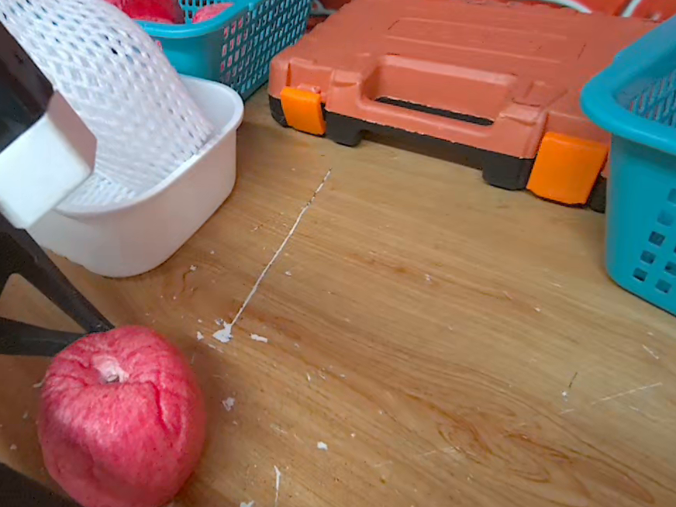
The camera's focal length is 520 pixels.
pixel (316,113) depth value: 42.5 cm.
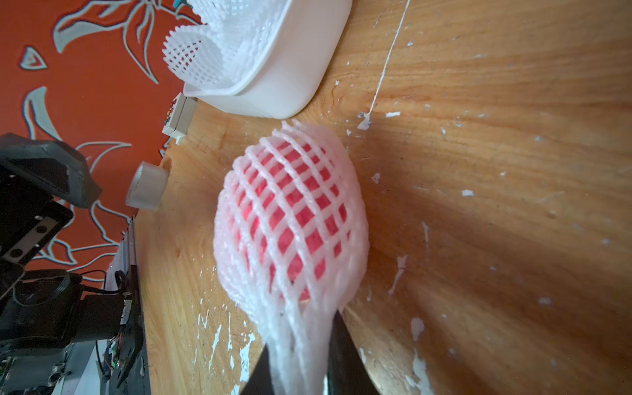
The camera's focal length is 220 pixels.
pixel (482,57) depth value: 12.4 cm.
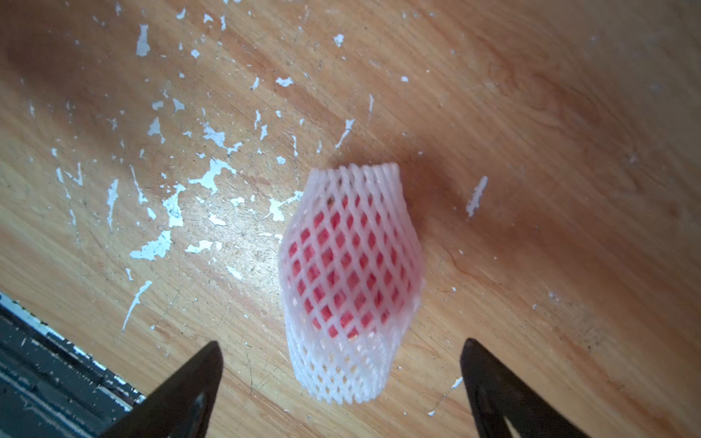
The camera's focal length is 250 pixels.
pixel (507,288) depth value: 18.4 cm.
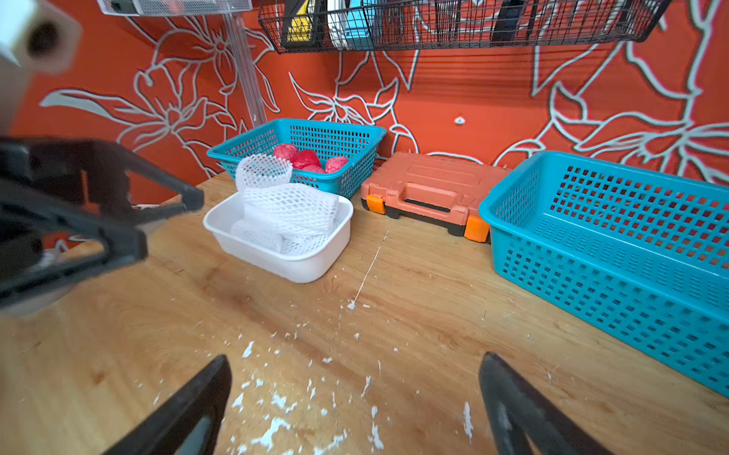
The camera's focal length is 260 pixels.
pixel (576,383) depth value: 26.7 cm.
